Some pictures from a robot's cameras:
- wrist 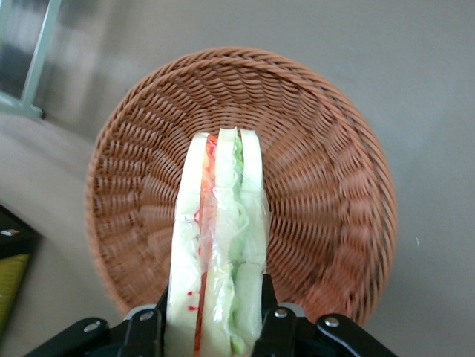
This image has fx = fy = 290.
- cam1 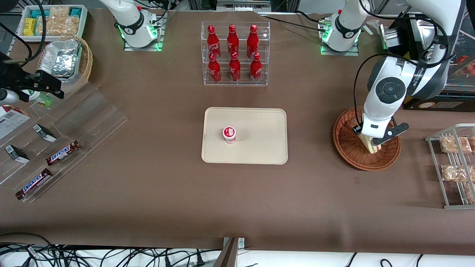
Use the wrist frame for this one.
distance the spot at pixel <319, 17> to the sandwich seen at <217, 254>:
26.2cm
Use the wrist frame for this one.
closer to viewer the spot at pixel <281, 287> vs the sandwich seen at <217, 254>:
the sandwich seen at <217, 254>
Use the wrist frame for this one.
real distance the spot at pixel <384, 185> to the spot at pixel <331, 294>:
10.6cm
